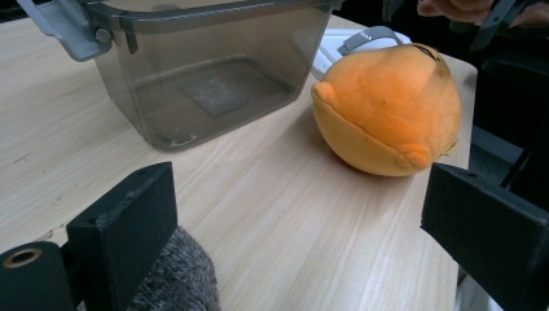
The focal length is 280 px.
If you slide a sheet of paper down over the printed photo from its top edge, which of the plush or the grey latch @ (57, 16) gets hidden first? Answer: the grey latch
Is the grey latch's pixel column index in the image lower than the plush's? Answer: yes
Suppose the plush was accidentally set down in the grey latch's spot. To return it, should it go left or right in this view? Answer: right
